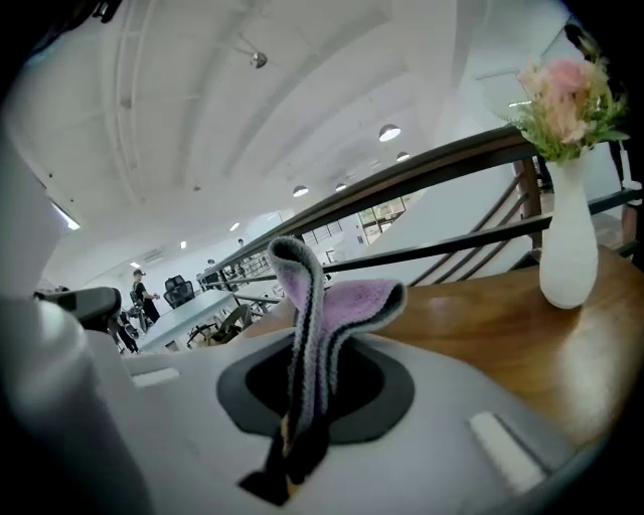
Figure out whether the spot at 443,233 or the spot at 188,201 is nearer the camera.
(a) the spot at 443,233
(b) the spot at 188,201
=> a
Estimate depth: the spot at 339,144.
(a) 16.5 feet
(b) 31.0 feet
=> a
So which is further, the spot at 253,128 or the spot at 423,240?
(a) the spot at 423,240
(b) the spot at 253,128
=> b
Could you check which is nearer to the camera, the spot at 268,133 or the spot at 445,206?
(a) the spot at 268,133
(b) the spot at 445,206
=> b
